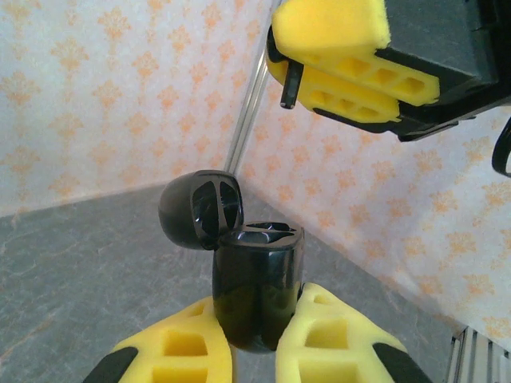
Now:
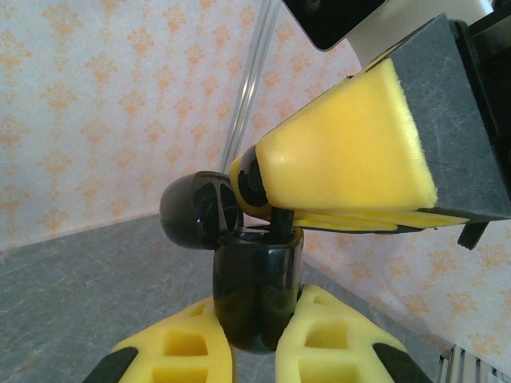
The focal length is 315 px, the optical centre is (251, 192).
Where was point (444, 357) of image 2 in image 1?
[455, 338]
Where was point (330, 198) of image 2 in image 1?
moved
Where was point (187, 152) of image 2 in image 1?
[200, 121]
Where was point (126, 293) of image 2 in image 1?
[138, 261]
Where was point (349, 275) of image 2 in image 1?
[362, 253]
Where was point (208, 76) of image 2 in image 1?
[225, 40]
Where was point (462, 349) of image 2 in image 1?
[475, 331]
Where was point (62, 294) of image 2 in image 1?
[75, 260]
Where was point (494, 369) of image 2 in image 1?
[506, 352]
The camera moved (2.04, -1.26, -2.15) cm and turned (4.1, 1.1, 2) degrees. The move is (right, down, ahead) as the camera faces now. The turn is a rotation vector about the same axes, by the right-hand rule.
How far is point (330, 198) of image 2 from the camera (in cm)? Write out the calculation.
In image 1: it moved, so can't triangulate
Depth: about 6.9 cm
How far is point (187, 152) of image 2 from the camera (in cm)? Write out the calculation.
In image 1: (200, 121)
Lens distortion: small
With the camera's turn undone = (200, 121) rotated by (-4.1, -1.1, -2) degrees = (192, 146)
Disparity in y = 146 - 152 = -6 px, too small to triangulate
Depth: about 85.0 cm
